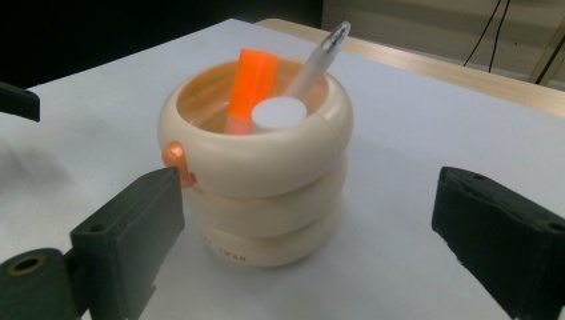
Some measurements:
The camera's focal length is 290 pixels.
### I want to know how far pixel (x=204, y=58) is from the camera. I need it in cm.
Somewhere near 42.2 cm.

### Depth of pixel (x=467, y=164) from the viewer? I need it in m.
Approximately 0.234 m.

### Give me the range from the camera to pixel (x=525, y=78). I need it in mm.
That's 1144 mm.

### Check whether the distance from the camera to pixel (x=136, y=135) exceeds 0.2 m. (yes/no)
Yes.

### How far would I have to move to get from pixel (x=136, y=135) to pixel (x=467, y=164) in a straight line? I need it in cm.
It comes to 30.3 cm.

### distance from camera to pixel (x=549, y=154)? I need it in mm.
236 mm.

